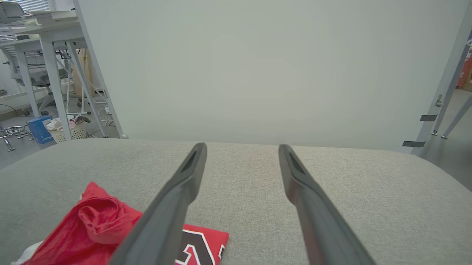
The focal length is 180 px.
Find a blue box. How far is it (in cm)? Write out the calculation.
Position in the image: (37, 123)
Opposite edges: (38, 117), (46, 142)
Span in pixels = √((46 − 38)² + (142 − 117)²) = 26 px
True span ≈ 22.0 cm
Distance from the camera = focal length × true span / span in pixels = 180 × 22.0 / 26 = 152.3 cm
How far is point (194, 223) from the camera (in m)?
0.262
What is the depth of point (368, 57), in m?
0.512
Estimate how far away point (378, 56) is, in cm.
50.5
